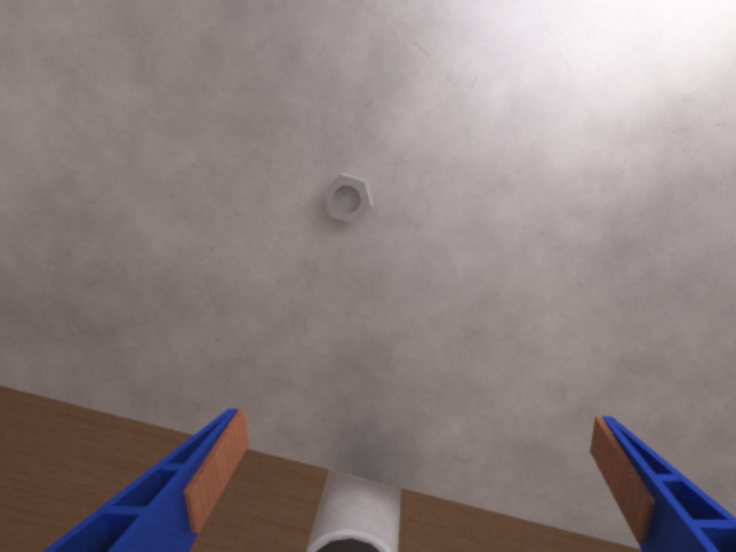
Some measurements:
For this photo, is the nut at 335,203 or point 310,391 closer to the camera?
the nut at 335,203
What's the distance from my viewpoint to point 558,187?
approximately 322 millimetres
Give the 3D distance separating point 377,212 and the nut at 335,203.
approximately 34 millimetres
